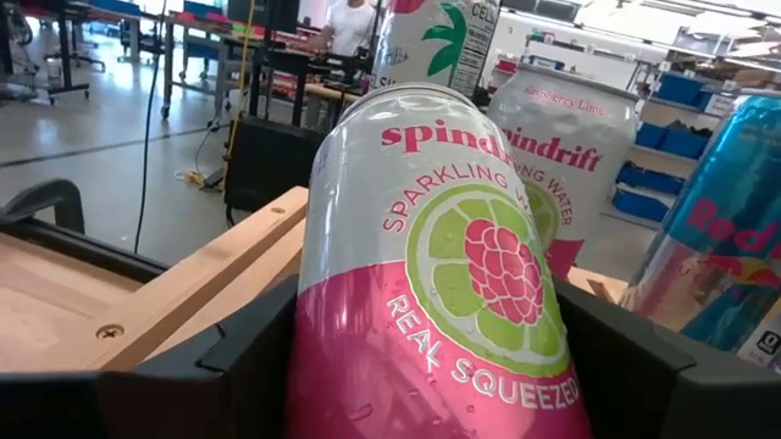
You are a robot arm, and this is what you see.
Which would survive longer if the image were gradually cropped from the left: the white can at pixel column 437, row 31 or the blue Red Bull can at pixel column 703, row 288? the blue Red Bull can
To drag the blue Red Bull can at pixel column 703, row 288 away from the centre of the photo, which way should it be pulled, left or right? right
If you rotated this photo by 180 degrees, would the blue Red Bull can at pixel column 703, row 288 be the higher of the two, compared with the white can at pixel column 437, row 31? yes
